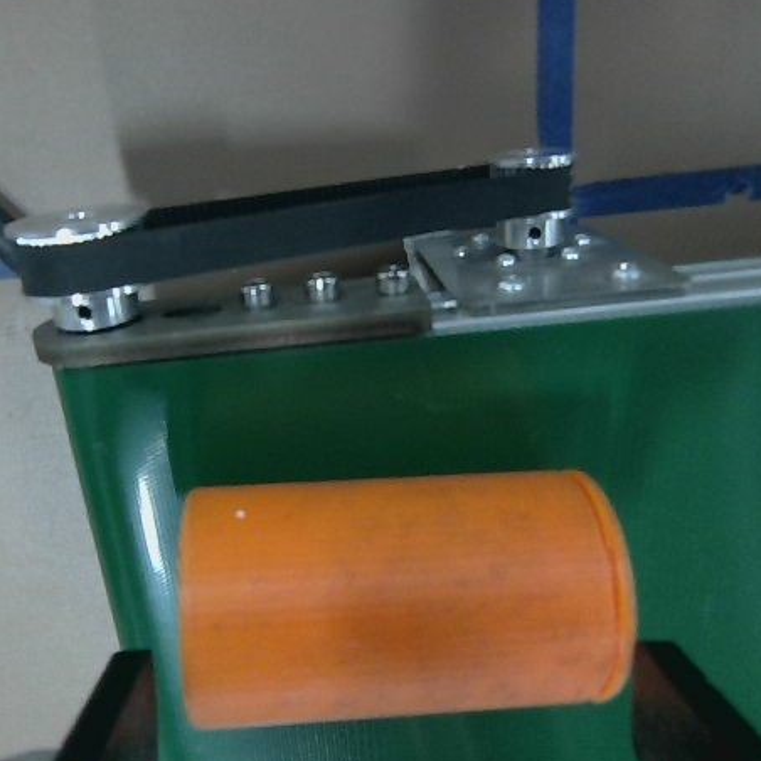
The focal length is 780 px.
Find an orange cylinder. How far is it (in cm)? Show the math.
Pixel: (383, 598)
Endpoints: (181, 610), (631, 583)
Span in pixels = √((631 − 181)² + (610 − 583)²) = 451 px
Real span ≈ 8.6 cm
Depth = focal length × real span / span in pixels = 780 × 8.6 / 451 = 14.9 cm
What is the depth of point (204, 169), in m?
0.212
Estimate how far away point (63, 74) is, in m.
0.201
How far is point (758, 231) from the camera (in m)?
0.228
